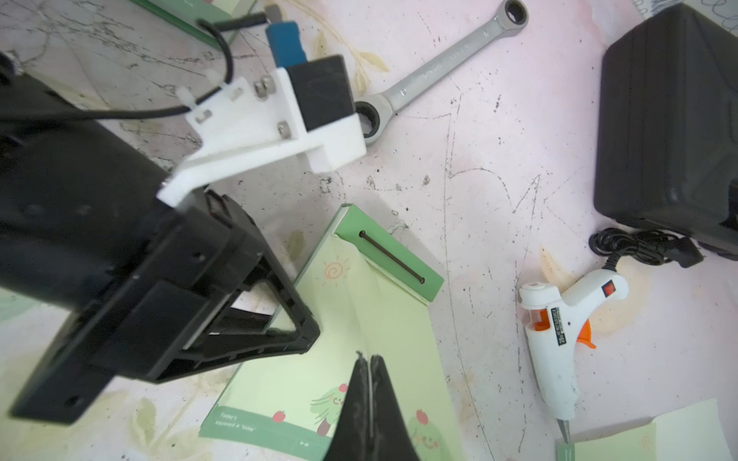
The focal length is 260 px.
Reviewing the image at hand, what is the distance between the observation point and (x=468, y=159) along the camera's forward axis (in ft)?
0.781

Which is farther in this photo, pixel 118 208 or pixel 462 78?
pixel 462 78

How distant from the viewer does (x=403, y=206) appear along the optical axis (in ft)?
0.718

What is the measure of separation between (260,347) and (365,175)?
13.7 cm

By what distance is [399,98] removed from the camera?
0.218 meters

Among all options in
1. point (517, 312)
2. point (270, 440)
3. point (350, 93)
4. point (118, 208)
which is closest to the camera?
point (118, 208)

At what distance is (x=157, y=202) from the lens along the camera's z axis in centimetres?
9.4

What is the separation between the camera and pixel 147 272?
0.072m

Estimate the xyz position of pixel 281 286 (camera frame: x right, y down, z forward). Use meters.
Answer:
(-0.041, 0.028, 0.127)

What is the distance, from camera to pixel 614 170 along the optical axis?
0.829 ft

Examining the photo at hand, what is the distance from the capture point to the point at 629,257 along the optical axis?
0.275 m

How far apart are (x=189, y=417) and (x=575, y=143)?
40.3 cm

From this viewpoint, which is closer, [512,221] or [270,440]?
[270,440]

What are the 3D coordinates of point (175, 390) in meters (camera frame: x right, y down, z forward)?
(-0.124, 0.101, 0.169)

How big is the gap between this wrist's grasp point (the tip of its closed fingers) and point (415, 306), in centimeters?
9.3

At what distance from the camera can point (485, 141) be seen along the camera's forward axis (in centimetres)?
24.4

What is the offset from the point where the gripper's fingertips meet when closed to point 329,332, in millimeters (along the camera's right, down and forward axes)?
(-23, 11, 65)

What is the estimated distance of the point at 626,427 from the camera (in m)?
0.254

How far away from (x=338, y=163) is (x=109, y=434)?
209mm

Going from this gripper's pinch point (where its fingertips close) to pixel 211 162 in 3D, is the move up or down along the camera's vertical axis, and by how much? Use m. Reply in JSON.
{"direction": "up", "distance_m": 0.073}

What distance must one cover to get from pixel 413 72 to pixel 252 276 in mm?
206

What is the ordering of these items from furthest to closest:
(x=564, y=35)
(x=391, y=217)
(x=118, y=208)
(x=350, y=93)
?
1. (x=564, y=35)
2. (x=391, y=217)
3. (x=350, y=93)
4. (x=118, y=208)

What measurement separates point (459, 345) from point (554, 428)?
0.394ft

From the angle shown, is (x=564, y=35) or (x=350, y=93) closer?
(x=350, y=93)

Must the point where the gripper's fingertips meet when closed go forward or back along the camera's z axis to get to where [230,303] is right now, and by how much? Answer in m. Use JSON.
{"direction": "forward", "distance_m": 0.019}

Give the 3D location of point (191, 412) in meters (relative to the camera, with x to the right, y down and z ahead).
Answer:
(-0.114, 0.115, 0.170)

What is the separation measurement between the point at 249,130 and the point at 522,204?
24.4 cm
